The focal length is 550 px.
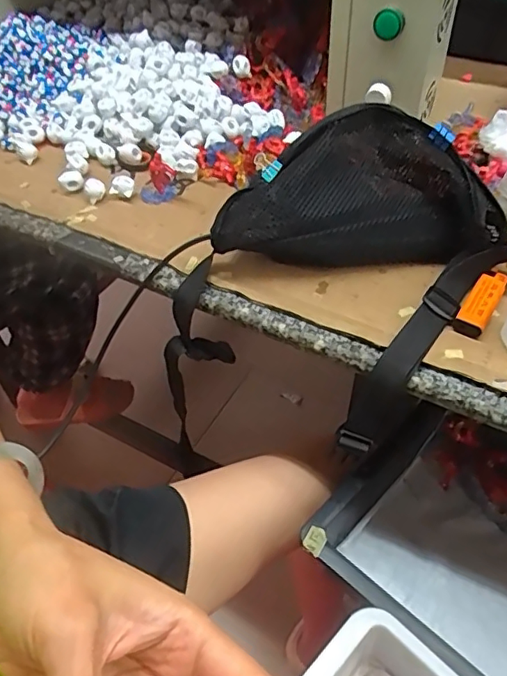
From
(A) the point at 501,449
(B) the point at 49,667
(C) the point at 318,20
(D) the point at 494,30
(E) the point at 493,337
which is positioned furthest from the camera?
(D) the point at 494,30

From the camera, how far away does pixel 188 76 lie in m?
0.70

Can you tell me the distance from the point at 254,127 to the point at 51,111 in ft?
0.92

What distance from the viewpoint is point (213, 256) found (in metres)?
0.51

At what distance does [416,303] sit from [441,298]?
0.02 meters

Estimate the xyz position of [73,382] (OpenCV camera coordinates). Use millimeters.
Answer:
(-387, 96, 1189)

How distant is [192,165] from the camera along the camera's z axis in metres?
0.64

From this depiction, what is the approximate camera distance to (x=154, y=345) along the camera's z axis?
1205 mm

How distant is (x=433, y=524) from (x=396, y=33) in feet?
1.72

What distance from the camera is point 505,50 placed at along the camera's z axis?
0.82 m

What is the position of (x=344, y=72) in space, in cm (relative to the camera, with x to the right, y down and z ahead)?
(10.5, -30.4, 63.2)

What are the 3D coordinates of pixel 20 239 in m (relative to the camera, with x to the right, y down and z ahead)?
(-0.345, -0.146, 0.823)

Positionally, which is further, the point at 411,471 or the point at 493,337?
the point at 411,471

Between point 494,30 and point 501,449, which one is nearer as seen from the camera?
point 501,449

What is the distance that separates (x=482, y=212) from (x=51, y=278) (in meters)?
0.65

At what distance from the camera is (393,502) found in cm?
61.8

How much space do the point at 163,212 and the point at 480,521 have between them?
0.49m

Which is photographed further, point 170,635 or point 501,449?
point 501,449

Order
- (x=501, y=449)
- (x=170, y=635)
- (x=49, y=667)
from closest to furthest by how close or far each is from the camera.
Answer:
(x=49, y=667), (x=170, y=635), (x=501, y=449)

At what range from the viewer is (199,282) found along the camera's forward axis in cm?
51.9

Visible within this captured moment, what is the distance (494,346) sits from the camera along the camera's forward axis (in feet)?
1.44

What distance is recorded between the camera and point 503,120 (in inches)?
23.89

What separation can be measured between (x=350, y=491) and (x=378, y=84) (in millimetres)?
440
